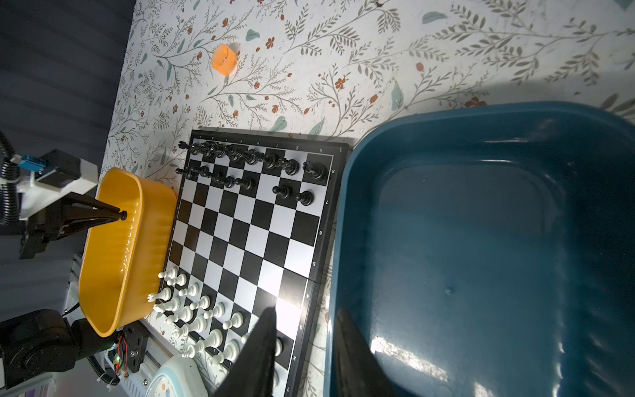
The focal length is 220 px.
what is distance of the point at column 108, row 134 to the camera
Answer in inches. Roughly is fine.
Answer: ~24 inches
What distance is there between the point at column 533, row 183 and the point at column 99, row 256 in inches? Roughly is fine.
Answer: ~25 inches
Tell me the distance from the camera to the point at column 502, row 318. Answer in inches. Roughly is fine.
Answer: ~7 inches
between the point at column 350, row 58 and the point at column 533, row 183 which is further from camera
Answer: the point at column 350, row 58
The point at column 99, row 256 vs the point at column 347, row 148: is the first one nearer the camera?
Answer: no
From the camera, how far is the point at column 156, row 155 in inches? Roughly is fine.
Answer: ~18 inches
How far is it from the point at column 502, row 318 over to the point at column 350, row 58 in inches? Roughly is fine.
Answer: ~11 inches
